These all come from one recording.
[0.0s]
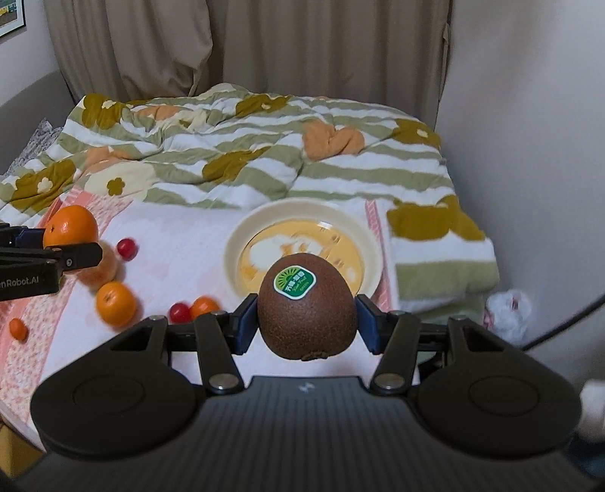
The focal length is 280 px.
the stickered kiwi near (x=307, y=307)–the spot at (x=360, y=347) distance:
217 mm
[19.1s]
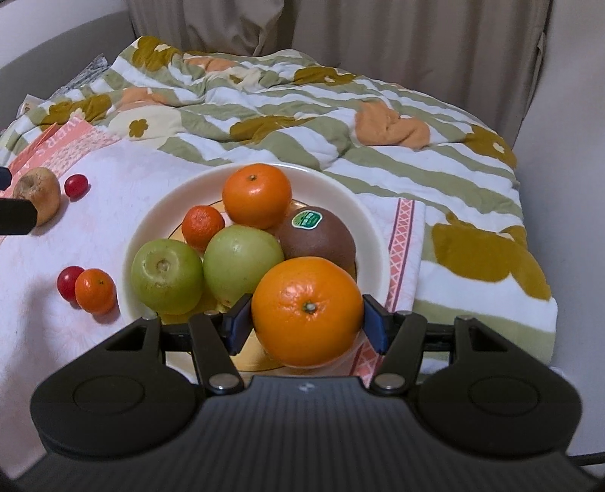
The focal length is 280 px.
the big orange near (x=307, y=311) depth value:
112 mm
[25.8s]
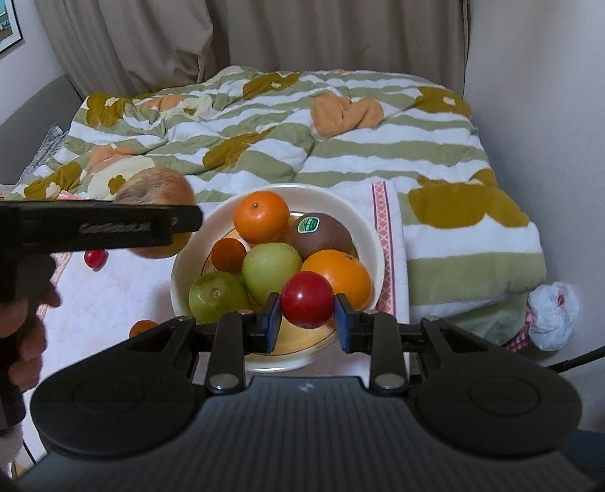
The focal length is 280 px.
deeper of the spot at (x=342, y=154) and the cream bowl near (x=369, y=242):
The spot at (x=342, y=154)
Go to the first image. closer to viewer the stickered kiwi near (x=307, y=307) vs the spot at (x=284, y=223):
The stickered kiwi near (x=307, y=307)
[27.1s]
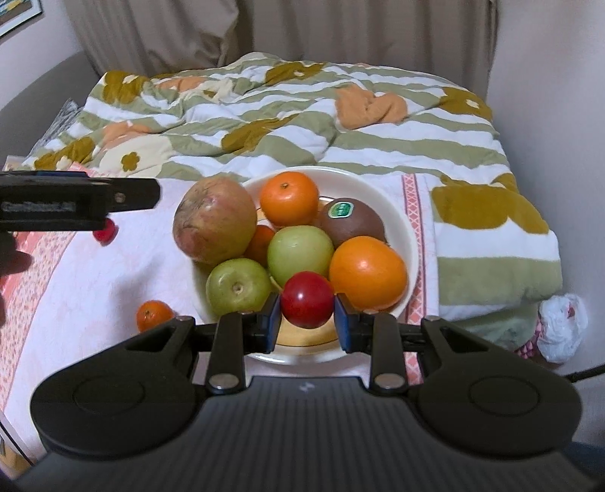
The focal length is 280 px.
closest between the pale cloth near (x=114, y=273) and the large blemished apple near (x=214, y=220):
The large blemished apple
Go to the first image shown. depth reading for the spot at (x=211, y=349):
73 mm
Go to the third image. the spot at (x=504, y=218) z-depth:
376 mm
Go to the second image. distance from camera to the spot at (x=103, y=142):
381 mm
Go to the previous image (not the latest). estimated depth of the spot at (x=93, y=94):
903 mm
